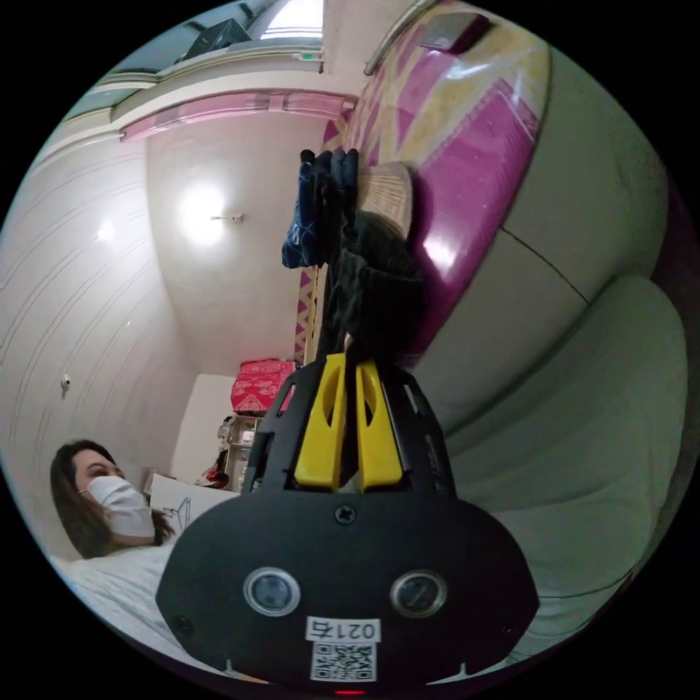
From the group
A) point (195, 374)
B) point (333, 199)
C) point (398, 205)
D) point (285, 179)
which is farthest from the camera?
point (195, 374)

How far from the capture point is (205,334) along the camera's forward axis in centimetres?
295.4

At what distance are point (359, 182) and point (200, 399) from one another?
4.33 m

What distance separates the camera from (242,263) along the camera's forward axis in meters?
2.19

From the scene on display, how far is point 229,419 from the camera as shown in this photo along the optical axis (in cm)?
304.9

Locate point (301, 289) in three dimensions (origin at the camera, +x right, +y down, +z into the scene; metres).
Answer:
(-0.656, -0.838, 2.531)

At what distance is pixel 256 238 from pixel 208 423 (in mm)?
3140

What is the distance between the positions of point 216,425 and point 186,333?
1696mm

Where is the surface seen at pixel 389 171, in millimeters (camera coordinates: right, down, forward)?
(50, -244, 207)

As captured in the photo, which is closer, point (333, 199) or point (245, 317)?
point (333, 199)

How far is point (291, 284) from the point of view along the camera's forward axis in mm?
2495

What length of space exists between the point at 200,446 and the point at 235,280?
2784mm

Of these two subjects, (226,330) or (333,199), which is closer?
(333,199)

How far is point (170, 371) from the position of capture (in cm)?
268.5

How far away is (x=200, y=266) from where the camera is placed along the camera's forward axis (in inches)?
82.72

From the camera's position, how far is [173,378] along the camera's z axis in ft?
9.07

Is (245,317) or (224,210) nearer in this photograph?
(224,210)

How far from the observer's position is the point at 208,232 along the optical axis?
5.902ft

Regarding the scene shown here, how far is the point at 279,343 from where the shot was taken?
3.29 m

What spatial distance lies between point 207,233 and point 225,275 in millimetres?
611

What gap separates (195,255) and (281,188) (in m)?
1.39

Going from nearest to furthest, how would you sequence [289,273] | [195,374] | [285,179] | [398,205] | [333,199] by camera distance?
[398,205], [333,199], [285,179], [289,273], [195,374]

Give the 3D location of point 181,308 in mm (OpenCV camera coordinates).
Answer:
(-2665, -721, 2519)
